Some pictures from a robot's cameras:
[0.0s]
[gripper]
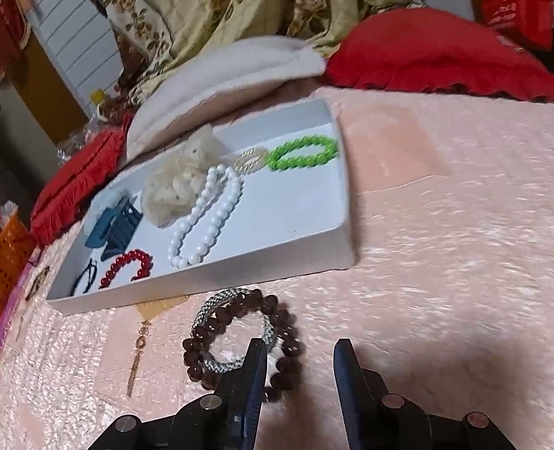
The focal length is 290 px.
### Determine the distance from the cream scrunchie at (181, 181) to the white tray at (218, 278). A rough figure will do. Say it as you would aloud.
One hundred thirty millimetres.

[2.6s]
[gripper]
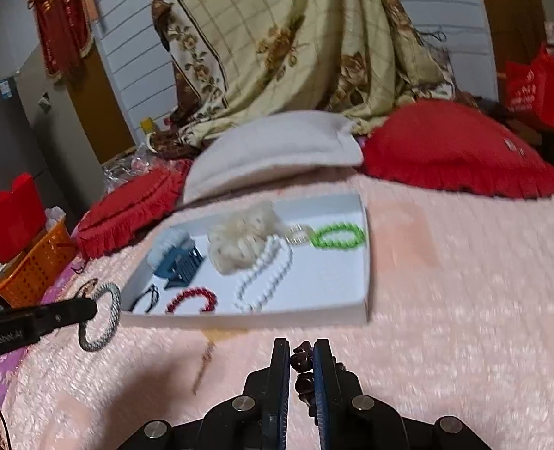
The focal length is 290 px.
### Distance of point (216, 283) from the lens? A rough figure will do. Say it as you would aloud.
Three hundred fifty-seven millimetres.

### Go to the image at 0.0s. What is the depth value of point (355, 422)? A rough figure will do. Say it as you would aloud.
Sixty-four millimetres.

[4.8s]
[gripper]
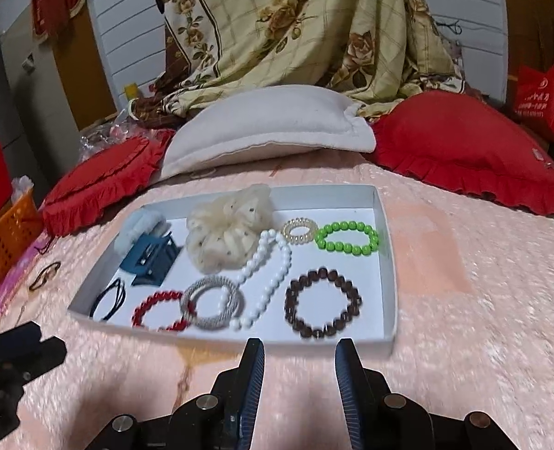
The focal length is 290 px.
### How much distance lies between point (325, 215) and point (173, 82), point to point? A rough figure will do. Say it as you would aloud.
Nine hundred fifty-nine millimetres.

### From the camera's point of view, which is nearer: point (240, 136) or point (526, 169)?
Point (526, 169).

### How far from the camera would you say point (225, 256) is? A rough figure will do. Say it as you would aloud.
Two hundred seventy-nine millimetres.

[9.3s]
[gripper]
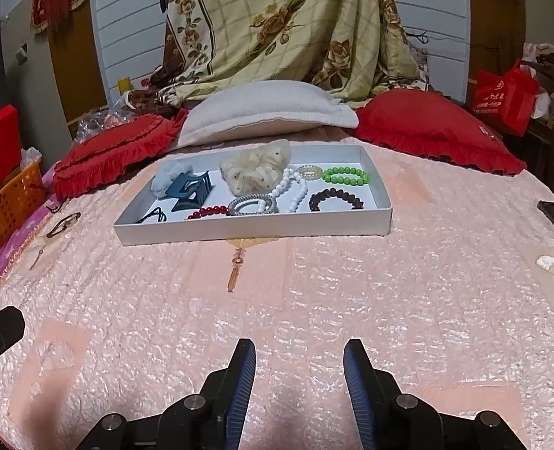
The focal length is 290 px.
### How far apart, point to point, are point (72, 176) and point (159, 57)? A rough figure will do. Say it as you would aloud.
Nine hundred two millimetres.

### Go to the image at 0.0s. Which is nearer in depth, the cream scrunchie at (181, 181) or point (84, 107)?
The cream scrunchie at (181, 181).

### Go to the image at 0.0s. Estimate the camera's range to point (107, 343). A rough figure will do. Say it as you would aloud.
One hundred ninety-seven millimetres.

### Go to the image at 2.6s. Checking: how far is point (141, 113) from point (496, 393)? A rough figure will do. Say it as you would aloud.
One thousand six hundred nine millimetres.

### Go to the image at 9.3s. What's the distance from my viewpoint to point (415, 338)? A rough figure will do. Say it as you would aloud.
One hundred eighty-nine millimetres.

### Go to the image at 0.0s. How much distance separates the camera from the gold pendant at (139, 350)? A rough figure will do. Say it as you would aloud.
One hundred seventy-eight millimetres.

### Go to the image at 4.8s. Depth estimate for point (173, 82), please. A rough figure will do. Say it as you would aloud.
Nine hundred seventy millimetres.

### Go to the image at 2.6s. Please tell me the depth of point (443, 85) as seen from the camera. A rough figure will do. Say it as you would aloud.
Eight hundred forty-nine millimetres.

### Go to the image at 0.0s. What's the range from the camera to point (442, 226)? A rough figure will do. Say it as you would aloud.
One hundred fifty-five millimetres.

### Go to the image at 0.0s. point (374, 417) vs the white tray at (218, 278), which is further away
The white tray at (218, 278).

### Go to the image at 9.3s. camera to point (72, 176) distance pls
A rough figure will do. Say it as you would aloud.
Five hundred twenty-six millimetres.

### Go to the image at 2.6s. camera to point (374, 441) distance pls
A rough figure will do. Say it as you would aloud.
Fifty-three millimetres.

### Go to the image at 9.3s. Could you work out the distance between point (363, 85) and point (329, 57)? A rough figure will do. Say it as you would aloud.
One hundred seventy-two millimetres.

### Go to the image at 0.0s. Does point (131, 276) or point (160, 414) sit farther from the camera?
Point (131, 276).

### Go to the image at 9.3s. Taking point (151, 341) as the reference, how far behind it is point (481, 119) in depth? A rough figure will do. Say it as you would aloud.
Seven hundred forty-two millimetres.

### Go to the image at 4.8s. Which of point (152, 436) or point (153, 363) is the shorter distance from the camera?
Point (152, 436).

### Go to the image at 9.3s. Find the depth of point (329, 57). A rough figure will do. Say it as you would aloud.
Nine hundred thirty-one millimetres.

